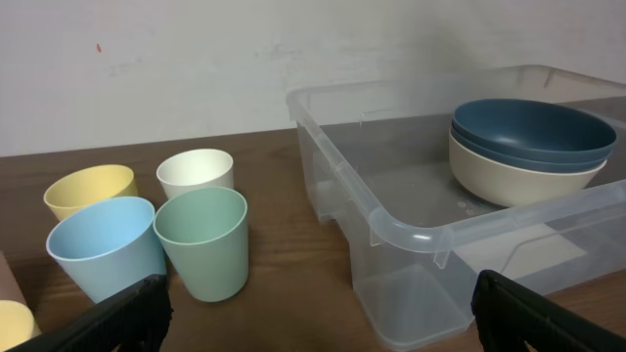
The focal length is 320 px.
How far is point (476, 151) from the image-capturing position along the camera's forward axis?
1.159 feet

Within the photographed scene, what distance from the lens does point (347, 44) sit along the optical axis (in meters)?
0.55

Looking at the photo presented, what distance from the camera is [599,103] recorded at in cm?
37.0

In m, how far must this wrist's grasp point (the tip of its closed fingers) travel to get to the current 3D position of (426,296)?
0.14

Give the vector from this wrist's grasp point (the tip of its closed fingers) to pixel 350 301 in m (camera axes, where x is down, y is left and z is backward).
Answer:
(0.079, -0.033, -0.191)

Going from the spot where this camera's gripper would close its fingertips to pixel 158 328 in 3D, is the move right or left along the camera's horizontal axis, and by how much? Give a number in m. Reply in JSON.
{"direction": "left", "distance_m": 0.043}

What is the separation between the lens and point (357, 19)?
53.3cm

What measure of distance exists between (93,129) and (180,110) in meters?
0.16

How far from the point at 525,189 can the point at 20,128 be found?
2.513ft

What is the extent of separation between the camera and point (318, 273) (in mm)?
315

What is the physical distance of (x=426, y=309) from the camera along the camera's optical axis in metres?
0.22

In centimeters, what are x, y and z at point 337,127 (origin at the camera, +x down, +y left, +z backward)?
(-6.2, -2.9, -40.3)

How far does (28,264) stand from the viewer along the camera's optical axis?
1.100ft

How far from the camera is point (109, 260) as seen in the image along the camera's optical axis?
0.766 ft

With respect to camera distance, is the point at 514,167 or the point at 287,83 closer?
the point at 514,167

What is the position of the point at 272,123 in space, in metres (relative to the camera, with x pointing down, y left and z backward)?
(-0.102, 0.082, -0.609)

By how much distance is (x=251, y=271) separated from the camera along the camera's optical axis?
0.32m

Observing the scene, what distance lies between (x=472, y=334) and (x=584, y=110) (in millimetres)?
435

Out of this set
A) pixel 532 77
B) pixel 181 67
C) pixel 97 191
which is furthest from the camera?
pixel 181 67

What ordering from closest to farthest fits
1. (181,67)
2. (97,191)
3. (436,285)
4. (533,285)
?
1. (436,285)
2. (533,285)
3. (97,191)
4. (181,67)

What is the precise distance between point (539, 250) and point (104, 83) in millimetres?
628

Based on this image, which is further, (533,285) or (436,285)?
(533,285)

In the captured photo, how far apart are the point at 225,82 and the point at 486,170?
432 mm

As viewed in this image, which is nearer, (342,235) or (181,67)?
(342,235)

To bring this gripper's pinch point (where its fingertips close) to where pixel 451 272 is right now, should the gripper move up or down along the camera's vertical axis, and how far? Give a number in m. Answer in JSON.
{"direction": "down", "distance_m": 0.025}

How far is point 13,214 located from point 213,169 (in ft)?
0.95

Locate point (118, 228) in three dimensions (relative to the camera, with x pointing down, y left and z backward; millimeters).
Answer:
(48, 182, -292)
